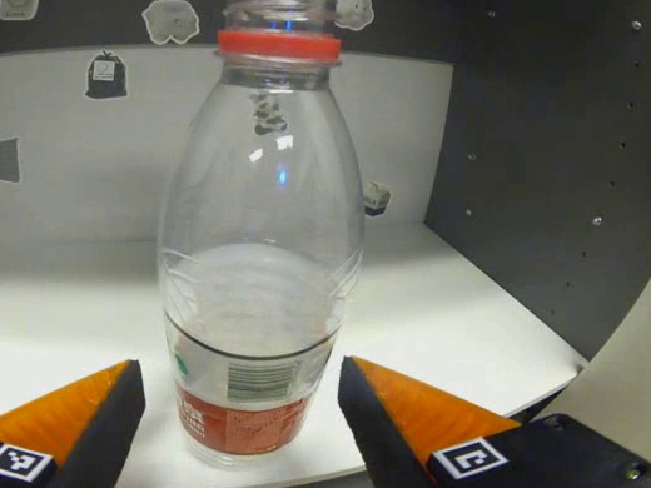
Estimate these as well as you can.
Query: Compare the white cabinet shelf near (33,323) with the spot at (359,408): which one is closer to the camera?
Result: the spot at (359,408)
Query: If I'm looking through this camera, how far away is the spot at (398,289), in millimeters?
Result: about 344 millimeters
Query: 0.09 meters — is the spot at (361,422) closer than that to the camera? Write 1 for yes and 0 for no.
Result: 0
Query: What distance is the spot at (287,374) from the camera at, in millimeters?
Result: about 118 millimeters
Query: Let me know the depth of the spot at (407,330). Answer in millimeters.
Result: about 294 millimeters
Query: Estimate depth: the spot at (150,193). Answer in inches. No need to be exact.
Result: about 13 inches
